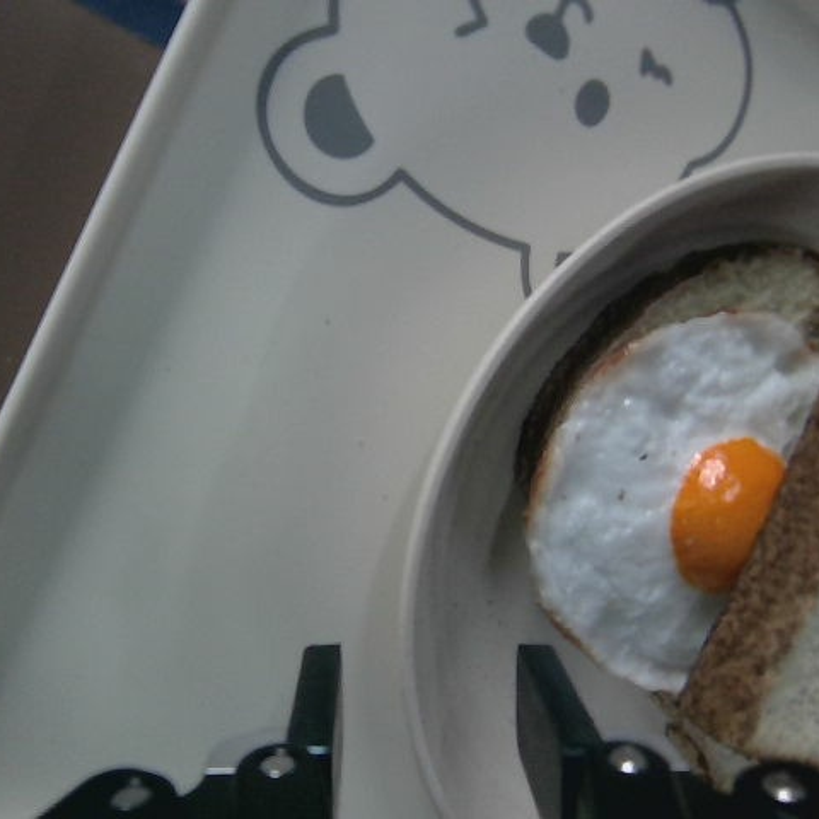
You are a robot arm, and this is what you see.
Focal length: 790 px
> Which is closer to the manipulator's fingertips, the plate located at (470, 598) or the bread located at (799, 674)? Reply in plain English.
Checking the plate located at (470, 598) against the bread located at (799, 674), the one nearer my gripper is the plate.
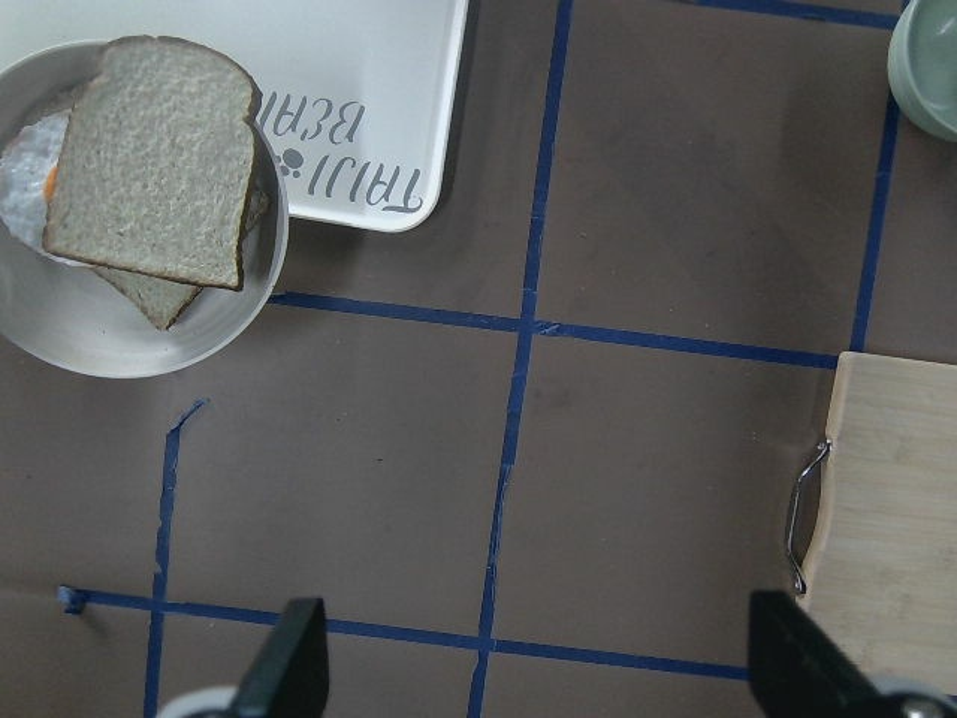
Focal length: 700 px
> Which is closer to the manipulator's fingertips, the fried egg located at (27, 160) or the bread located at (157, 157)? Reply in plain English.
Checking the fried egg located at (27, 160) against the bread located at (157, 157), the one nearer my gripper is the bread.
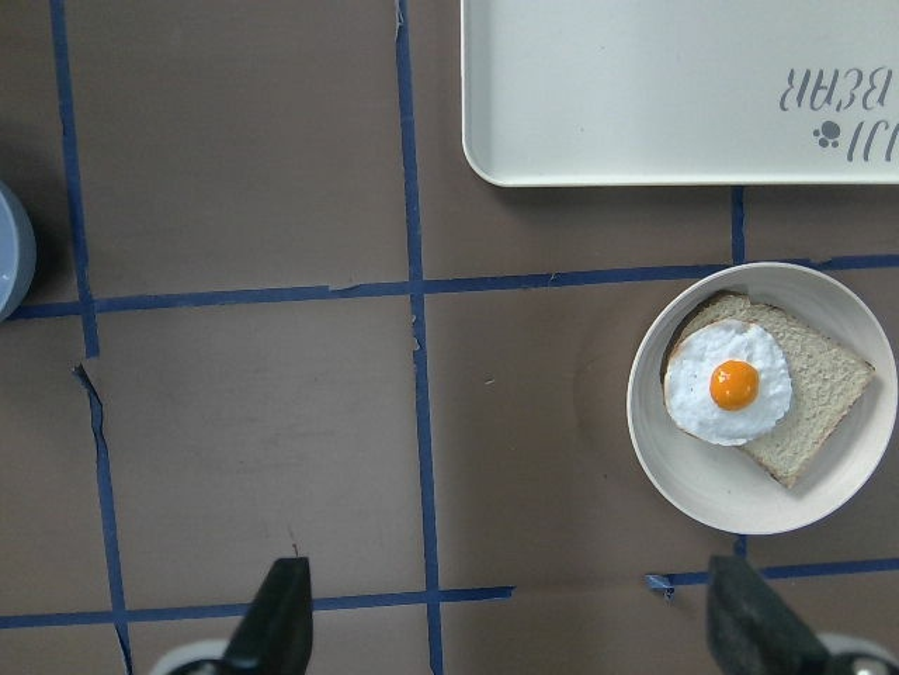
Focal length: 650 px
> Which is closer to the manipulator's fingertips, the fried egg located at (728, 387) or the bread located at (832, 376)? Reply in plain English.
Checking the fried egg located at (728, 387) against the bread located at (832, 376), the one nearer my gripper is the fried egg.
